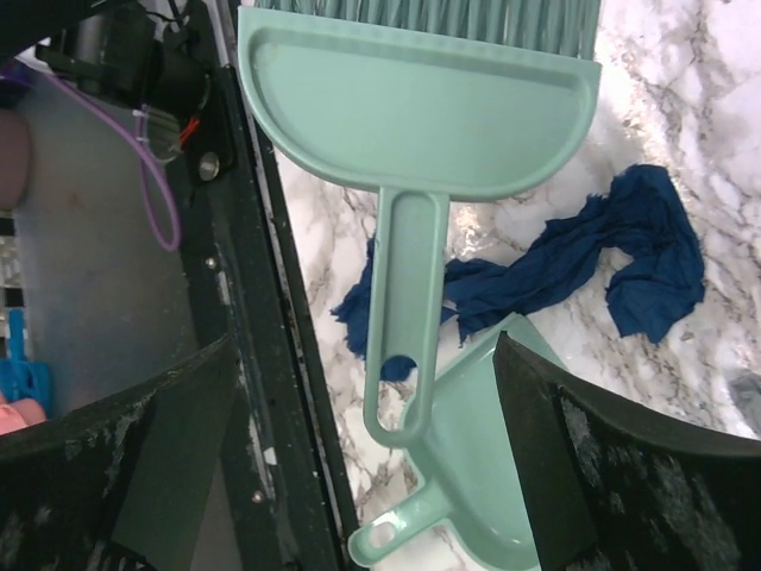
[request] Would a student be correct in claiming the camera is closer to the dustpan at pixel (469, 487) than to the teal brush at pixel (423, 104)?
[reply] No.
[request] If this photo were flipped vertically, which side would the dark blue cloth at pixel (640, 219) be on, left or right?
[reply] Right.
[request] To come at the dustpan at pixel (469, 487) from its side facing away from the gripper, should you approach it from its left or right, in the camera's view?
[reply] Right.
